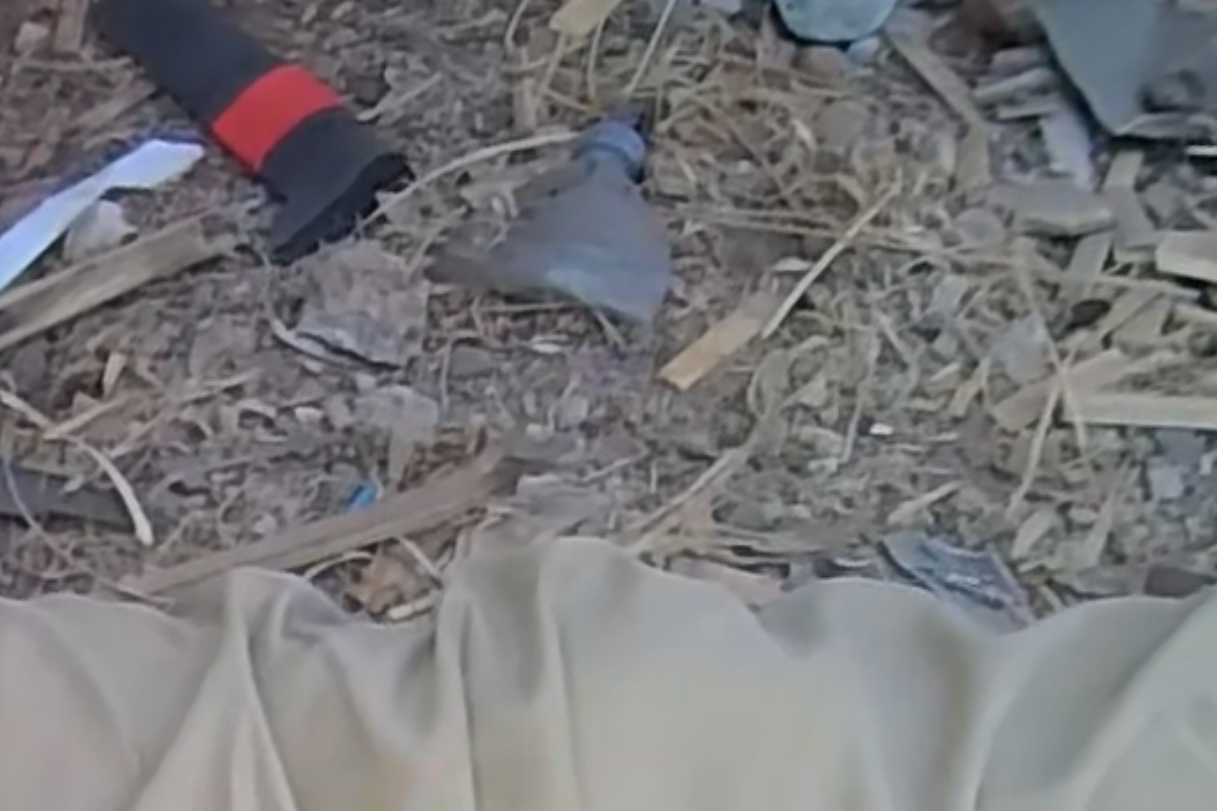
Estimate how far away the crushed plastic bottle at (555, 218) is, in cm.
68.9
